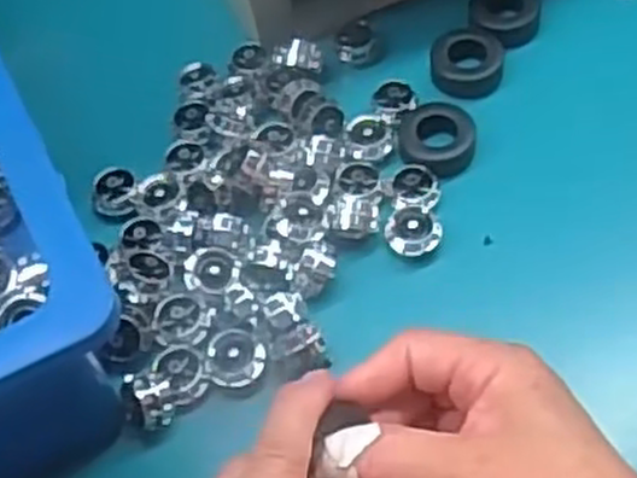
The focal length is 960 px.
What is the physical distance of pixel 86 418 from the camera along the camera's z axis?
0.396 metres

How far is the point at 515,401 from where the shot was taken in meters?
0.323

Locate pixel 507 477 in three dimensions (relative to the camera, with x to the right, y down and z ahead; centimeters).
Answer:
(6.0, 7.5, 30.3)

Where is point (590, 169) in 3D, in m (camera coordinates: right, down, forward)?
(0.175, -0.045, 0.610)

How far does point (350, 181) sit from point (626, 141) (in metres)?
0.224

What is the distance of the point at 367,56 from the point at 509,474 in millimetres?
281

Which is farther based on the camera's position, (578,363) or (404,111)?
(578,363)

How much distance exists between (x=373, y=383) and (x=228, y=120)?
0.192 meters

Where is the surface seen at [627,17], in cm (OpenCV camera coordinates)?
(18.4, -13.2, 56.3)

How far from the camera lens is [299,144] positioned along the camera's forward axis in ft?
1.561

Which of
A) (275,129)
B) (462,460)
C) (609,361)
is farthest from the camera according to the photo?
(609,361)

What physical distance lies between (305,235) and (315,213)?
1.1 cm

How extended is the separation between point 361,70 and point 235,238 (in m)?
0.133

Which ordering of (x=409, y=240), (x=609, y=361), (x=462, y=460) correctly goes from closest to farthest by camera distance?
(x=462, y=460)
(x=409, y=240)
(x=609, y=361)

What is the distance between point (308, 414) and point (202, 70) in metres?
0.245

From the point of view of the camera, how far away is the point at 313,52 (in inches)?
20.09

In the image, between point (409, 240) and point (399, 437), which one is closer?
point (399, 437)

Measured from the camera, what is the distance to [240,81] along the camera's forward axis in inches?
20.12

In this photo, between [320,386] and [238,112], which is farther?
[238,112]

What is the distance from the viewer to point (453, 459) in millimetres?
310

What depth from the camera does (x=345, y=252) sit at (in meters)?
0.449

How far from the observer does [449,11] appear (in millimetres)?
542

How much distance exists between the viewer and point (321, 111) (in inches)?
19.06
